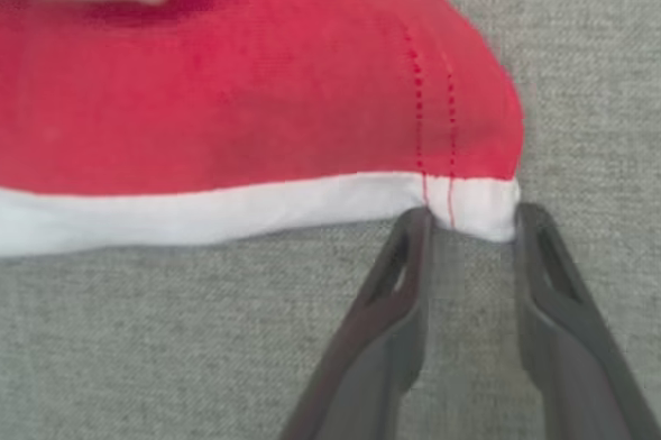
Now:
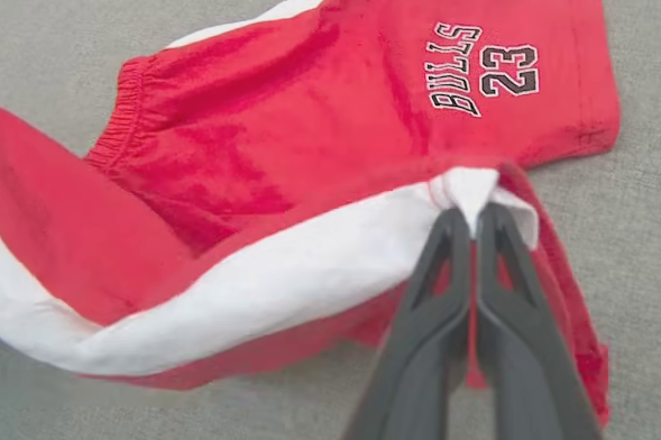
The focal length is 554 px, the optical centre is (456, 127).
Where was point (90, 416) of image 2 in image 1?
out of view
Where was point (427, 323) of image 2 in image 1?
on the gripper
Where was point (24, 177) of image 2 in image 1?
out of view
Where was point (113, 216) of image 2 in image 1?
out of view
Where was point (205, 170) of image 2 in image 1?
out of view
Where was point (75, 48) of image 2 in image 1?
out of view
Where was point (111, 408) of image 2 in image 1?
out of view
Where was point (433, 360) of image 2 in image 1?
on the gripper
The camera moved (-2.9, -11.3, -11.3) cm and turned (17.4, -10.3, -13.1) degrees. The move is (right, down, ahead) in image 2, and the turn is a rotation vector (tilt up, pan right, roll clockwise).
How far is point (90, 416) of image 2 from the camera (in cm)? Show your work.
In image 1: out of view, so can't triangulate
Estimated depth: about 26.2 cm
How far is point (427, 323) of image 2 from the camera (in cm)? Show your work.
In image 1: it moves with the camera, so can't triangulate
Estimated depth: about 7.3 cm
